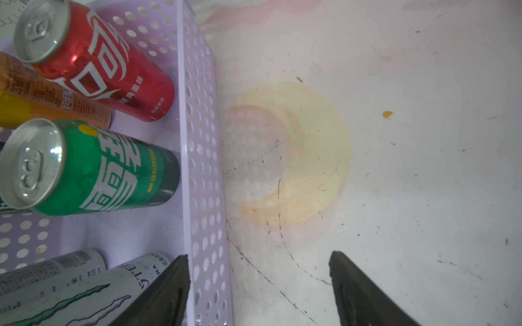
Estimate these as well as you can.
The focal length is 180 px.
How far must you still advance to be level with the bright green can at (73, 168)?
about 4.3 centimetres
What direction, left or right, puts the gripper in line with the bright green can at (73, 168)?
left
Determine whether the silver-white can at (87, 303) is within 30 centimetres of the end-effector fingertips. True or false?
true
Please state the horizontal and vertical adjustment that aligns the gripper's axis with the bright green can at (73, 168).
left by 12.5 centimetres and up by 2.9 centimetres
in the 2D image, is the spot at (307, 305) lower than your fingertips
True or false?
true
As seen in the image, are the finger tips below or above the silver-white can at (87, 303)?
above
